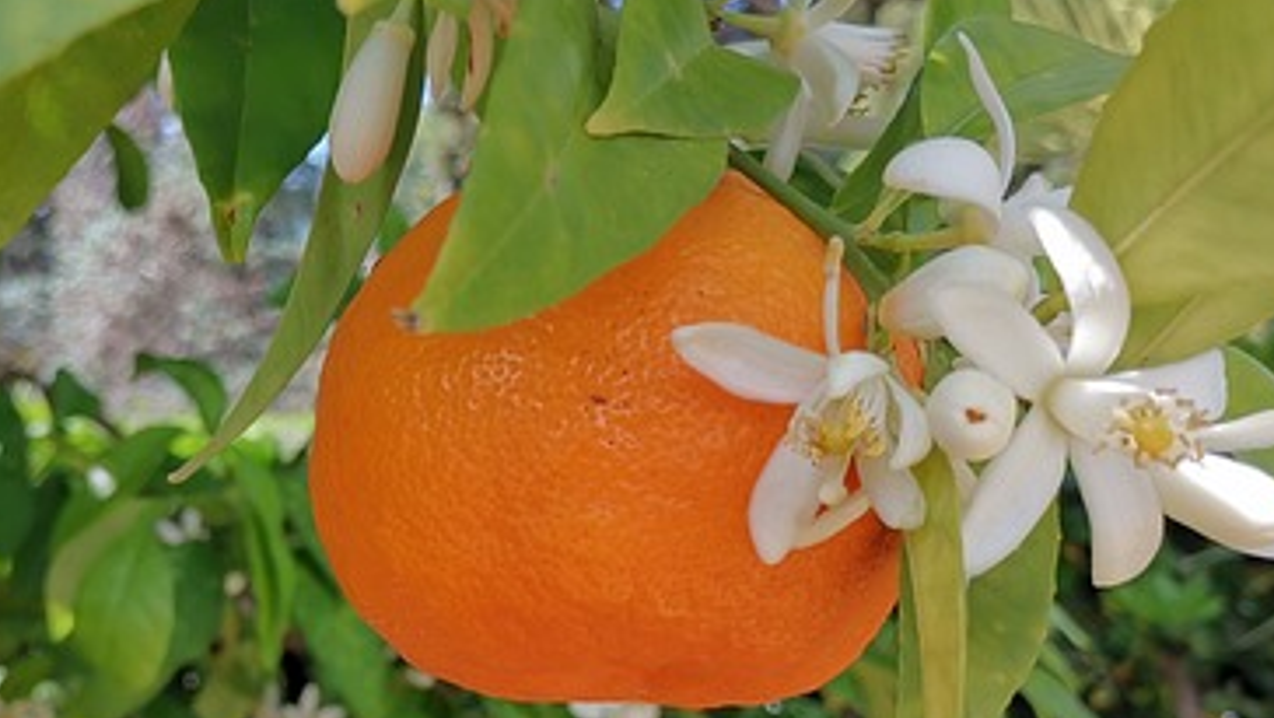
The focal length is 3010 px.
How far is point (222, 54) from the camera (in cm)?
41.8
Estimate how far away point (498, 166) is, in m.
0.298
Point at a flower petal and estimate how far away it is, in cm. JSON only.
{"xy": [1013, 492], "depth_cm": 32.9}
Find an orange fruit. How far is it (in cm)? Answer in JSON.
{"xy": [586, 478], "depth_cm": 34.4}
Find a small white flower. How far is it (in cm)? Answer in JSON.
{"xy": [1118, 425], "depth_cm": 32.2}
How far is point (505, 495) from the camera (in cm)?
34.8
